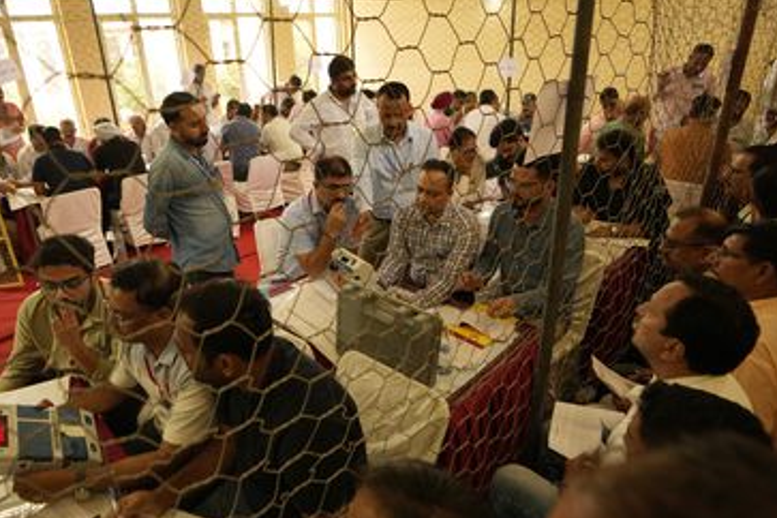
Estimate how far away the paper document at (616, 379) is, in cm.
161.9
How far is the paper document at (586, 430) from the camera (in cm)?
144.1
